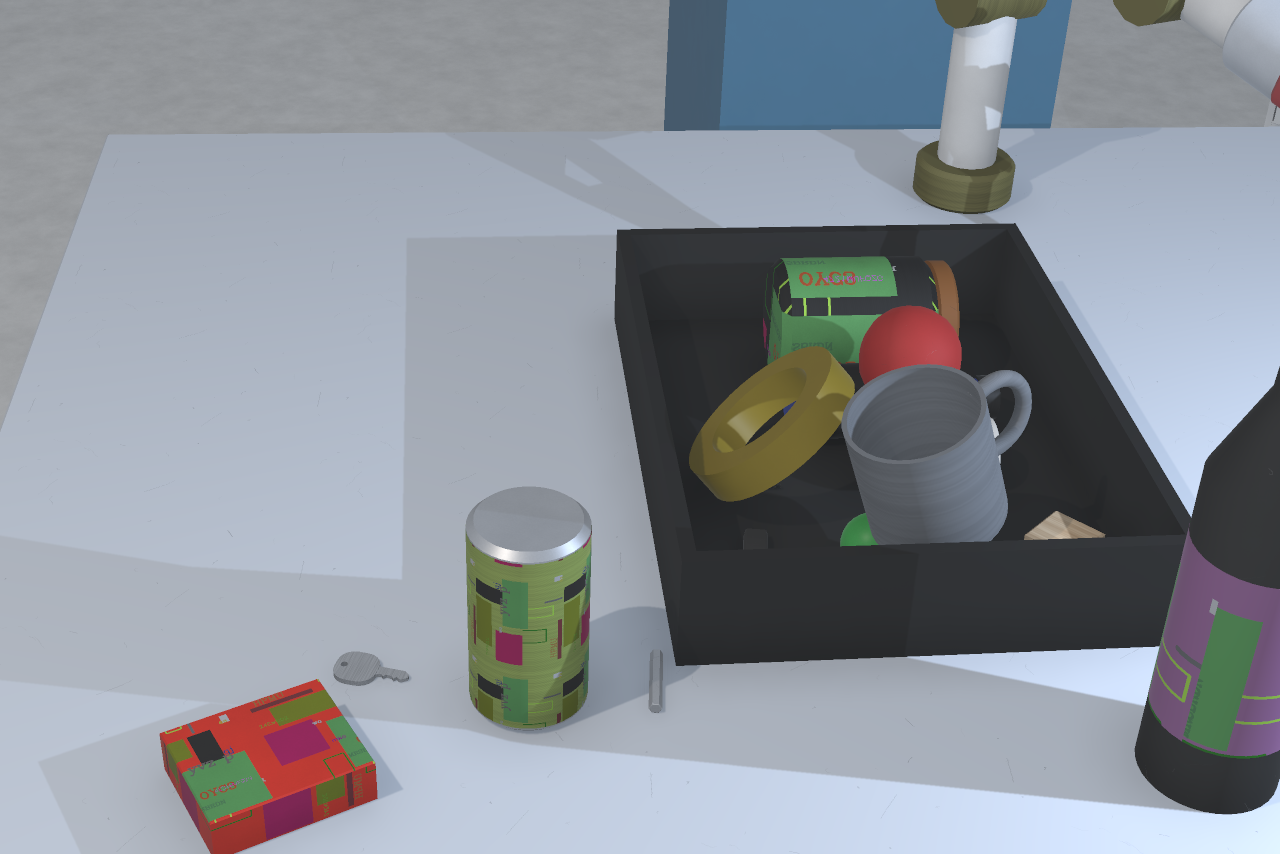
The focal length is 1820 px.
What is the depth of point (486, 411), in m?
1.262
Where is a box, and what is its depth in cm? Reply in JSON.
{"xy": [268, 768], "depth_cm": 92.6}
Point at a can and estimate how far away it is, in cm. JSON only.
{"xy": [528, 607], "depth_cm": 94.2}
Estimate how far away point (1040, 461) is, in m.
1.227
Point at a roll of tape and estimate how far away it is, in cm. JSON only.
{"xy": [785, 438], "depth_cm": 110.4}
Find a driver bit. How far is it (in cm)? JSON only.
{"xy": [656, 681], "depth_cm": 102.2}
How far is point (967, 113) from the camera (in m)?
1.512
